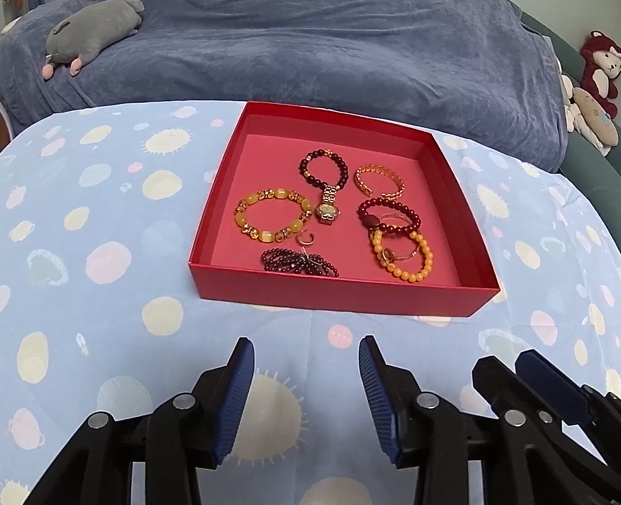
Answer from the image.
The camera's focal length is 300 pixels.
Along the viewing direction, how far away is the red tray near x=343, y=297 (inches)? approximately 8.5 in
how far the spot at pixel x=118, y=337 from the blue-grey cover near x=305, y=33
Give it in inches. approximately 43.1 in
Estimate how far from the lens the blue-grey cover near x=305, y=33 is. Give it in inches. approximately 34.4 in
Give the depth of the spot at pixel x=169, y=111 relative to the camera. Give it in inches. approximately 15.5 in
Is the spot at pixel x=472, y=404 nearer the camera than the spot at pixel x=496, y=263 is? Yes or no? yes
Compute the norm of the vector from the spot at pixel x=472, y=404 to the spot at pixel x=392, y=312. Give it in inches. approximately 4.2 in
